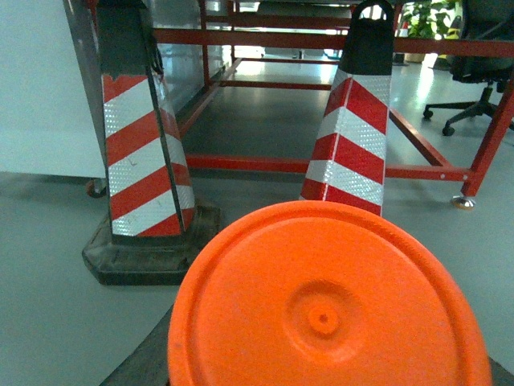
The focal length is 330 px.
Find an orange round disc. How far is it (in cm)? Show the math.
Position in the image: (313, 293)
Edges: (178, 293), (461, 293)
Apparent size = 461 - 178 = 283 px
Physical size ~ 5.9 cm
Distance from the camera = focal length * physical size / apparent size = 330 * 5.9 / 283 = 6.9 cm
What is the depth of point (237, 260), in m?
0.071
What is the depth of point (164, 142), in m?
0.768
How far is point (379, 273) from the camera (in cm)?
7.1
